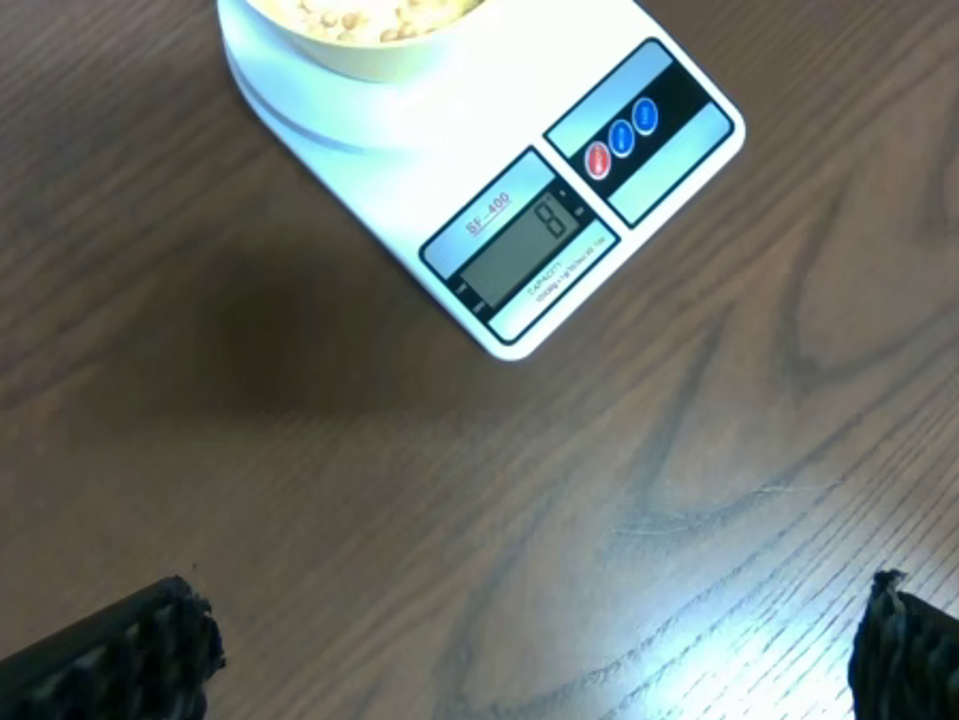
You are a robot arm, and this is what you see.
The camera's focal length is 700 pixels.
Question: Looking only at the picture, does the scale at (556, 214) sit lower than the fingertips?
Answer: No.

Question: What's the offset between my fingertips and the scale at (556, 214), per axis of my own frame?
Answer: Looks like 0.7 cm to the right, 0.8 cm up and 22.2 cm forward.

